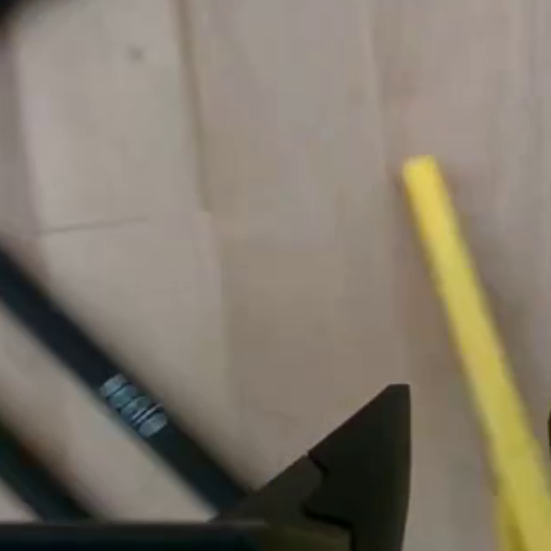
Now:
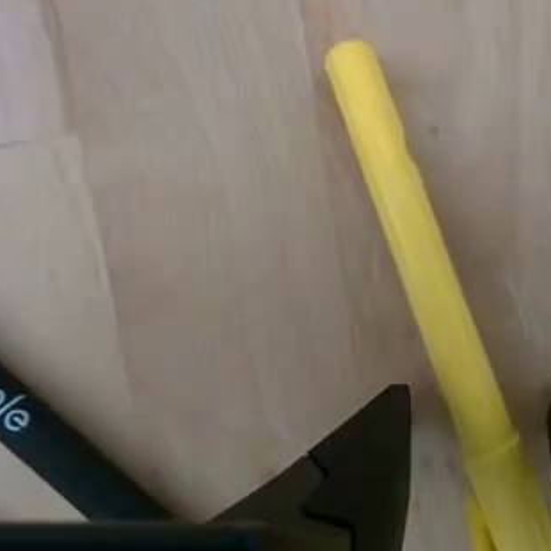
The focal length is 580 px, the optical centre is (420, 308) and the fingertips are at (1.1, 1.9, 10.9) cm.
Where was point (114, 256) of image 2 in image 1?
[230, 298]
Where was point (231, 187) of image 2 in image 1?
[324, 250]
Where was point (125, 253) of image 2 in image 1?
[238, 296]
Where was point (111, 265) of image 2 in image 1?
[227, 305]
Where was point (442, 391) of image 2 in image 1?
[479, 405]
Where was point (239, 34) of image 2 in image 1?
[337, 147]
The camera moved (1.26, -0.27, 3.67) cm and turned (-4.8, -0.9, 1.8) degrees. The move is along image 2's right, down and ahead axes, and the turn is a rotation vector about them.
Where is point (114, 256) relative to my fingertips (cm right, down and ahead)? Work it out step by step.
Match in image 1: (230, 298)
Lens distortion: small
Corrected for the turn = (230, 298) rotated by (4.8, 0.9, -1.8) degrees = (238, 255)
Parallax in x = 238 - 114 = 124 px
Pixels from centre = 238 - 420 = -182 px
Depth = (focal length * move right - pixels from centre * move ahead) / parallax = (580 * 1.26 - (-182) * 3.67) / 124 = (730.8 - (-667.94)) / 124 = 1398.74 / 124 = 11.3 cm
Right of the camera = (x - centre x) * depth / focal length = (114 - 420) * 11.3 / 580 = -6.0 cm
Down from the camera = (y - centre y) * depth / focal length = (256 - 308) * 11.3 / 580 = -1.0 cm
Offset = (right, down, depth) - fingertips = (-6.0, -1.0, 11.3) - (1.1, 1.9, 10.9) = (-7.1, -2.9, 0.4) cm
Between the fingers? no
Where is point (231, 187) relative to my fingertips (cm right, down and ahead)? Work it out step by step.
Match in image 1: (324, 250)
Lens distortion: small
Corrected for the turn = (324, 250) rotated by (4.8, 0.9, -1.8) degrees = (330, 204)
Parallax in x = 330 - 231 = 99 px
Pixels from centre = 330 - 420 = -90 px
Depth = (focal length * move right - pixels from centre * move ahead) / parallax = (580 * 1.26 - (-90) * 3.67) / 99 = (730.8 - (-330.3)) / 99 = 1061.1 / 99 = 10.7 cm
Right of the camera = (x - centre x) * depth / focal length = (231 - 420) * 10.7 / 580 = -3.5 cm
Down from the camera = (y - centre y) * depth / focal length = (187 - 308) * 10.7 / 580 = -2.2 cm
Offset = (right, down, depth) - fingertips = (-3.5, -2.2, 10.7) - (1.1, 1.9, 10.9) = (-4.6, -4.1, -0.2) cm
Between the fingers? no
